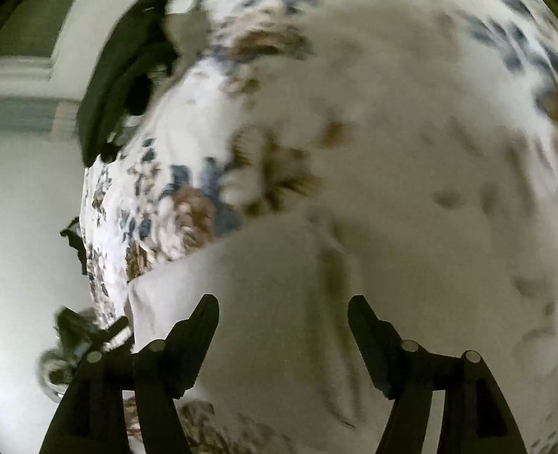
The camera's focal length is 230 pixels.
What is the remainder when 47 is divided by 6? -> The remainder is 5.
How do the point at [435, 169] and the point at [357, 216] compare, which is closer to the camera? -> the point at [435, 169]
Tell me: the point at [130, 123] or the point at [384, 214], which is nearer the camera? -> the point at [384, 214]
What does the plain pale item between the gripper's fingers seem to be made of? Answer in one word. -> Fabric
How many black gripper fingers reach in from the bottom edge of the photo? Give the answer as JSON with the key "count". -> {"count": 2}
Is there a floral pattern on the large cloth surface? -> Yes, the large cloth has a floral pattern.
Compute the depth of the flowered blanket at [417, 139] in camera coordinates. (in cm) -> 12.5 centimeters
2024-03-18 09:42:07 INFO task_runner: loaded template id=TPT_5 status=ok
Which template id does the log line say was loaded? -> The id is TPT_5
